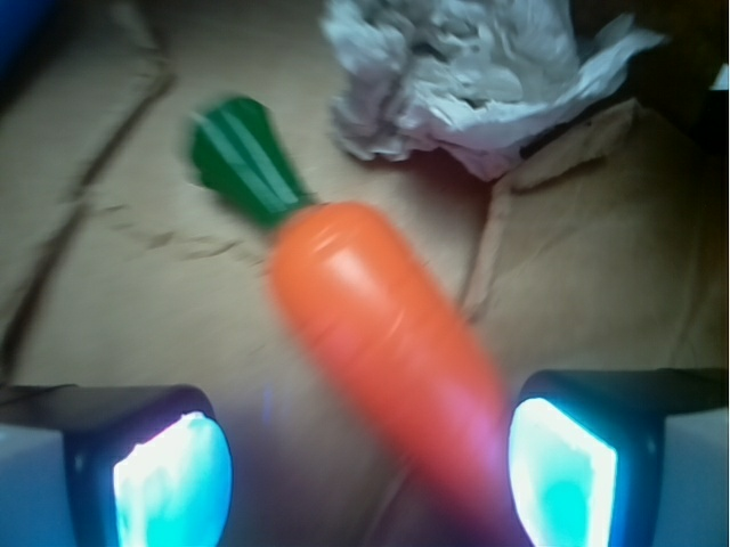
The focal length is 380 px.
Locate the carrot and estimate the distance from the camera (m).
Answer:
(378, 335), 0.067 m

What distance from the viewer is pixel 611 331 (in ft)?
0.275

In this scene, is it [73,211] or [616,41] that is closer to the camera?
[616,41]

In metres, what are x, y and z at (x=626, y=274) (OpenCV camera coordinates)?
(0.065, -0.001, 0.084)

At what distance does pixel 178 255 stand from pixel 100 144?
4.0cm

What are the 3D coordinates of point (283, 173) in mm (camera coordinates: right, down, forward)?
(-14, -24, 85)

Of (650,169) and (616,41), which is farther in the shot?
(650,169)

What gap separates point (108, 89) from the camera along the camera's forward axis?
3.96 inches

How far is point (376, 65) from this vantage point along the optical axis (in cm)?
6.6

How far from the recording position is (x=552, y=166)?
0.075 metres

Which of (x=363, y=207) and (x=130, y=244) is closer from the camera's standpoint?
(x=363, y=207)

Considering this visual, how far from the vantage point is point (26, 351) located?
9.3 cm

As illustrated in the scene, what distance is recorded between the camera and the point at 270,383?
3.56 inches

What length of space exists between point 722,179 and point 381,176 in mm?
82

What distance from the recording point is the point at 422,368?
0.213 feet

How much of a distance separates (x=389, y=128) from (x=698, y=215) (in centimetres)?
7.5

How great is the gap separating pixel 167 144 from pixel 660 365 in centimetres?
13.5

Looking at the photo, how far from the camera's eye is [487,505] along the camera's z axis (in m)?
0.065
